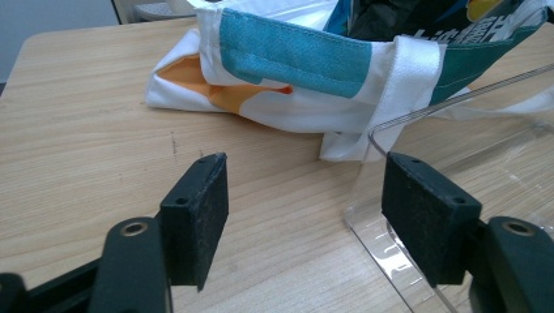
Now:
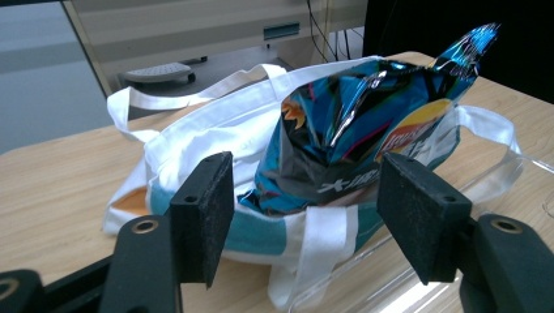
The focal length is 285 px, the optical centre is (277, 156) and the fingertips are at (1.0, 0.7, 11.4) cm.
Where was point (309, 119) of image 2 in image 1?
out of view
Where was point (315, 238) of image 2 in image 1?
[407, 59]
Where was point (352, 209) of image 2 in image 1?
[442, 46]
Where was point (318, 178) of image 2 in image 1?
[399, 21]
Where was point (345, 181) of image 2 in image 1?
[425, 37]
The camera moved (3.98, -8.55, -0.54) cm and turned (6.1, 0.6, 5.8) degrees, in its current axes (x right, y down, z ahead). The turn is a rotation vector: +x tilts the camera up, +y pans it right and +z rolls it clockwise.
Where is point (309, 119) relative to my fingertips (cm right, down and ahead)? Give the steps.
In image 1: out of view, so can't triangulate
Estimated depth ≈ 17.9 cm
Right of the camera = (x − centre x) × depth / focal length = (309 − 277) × 17.9 / 285 = 2.0 cm
Down from the camera = (y − centre y) × depth / focal length = (119 − 156) × 17.9 / 285 = -2.3 cm
From the fingertips = (right, down, depth) − fingertips = (2.0, -2.3, 17.9) − (1.0, 0.7, 11.4) = (1.0, -3.0, 6.5) cm
Between the fingers? no
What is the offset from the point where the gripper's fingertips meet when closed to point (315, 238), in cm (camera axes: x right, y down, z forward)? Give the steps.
In image 1: (407, 59)
Lens distortion: small
Corrected for the turn = (407, 59) rotated by (-6.1, -0.6, -5.8) degrees = (391, 80)
Disparity in y = 80 − 238 = -158 px
Pixels from centre = 80 − 156 = -76 px
Depth = (focal length × move down − pixels from centre × move ahead) / disparity = (285 × (-8.55) − (-76) × (-0.54)) / (-158) = (-2436.75 − 41.04) / (-158) = -2477.79 / (-158) = 15.7 cm
Right of the camera = (x − centre x) × depth / focal length = (315 − 277) × 15.7 / 285 = 2.1 cm
Down from the camera = (y − centre y) × depth / focal length = (238 − 156) × 15.7 / 285 = 4.5 cm
From the fingertips = (right, down, depth) − fingertips = (2.1, 4.5, 15.7) − (1.0, 0.7, 11.4) = (1.1, 3.8, 4.3) cm
Between the fingers? no
